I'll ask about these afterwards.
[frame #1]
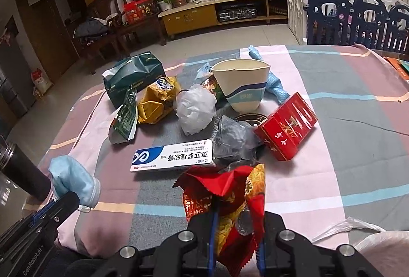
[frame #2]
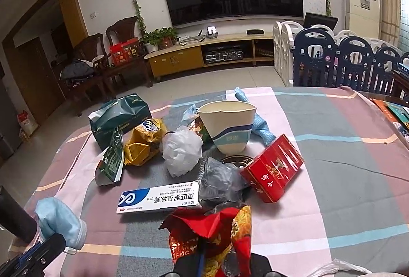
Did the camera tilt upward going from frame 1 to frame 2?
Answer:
Yes
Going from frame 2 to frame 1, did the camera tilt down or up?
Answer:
Down
